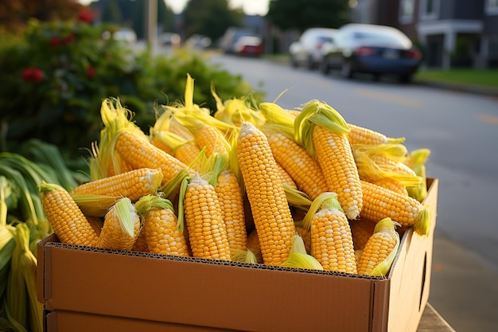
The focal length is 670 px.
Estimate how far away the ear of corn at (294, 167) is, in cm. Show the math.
Edge pixels: (265, 131), (318, 195)
True size ≈ 27.2 cm
Apparent size = √((318 - 265)² + (195 - 131)²) = 83 px
Distance = focal length × true size / apparent size = 670 × 27.2 / 83 = 219.6 cm
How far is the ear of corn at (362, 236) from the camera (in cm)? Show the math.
Edge pixels: (360, 218), (360, 250)
True size ≈ 10.5 cm
Apparent size = 250 - 218 = 32 px
Distance = focal length × true size / apparent size = 670 × 10.5 / 32 = 219.8 cm
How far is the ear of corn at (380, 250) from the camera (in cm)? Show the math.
Edge pixels: (398, 223), (364, 275)
True size ≈ 17.9 cm
Apparent size = √((398 - 364)² + (275 - 223)²) = 62 px
Distance = focal length × true size / apparent size = 670 × 17.9 / 62 = 193.4 cm
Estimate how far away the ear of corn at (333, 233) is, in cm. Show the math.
Edge pixels: (325, 192), (347, 273)
True size ≈ 24.0 cm
Apparent size = √((347 - 325)² + (273 - 192)²) = 84 px
Distance = focal length × true size / apparent size = 670 × 24.0 / 84 = 191.4 cm
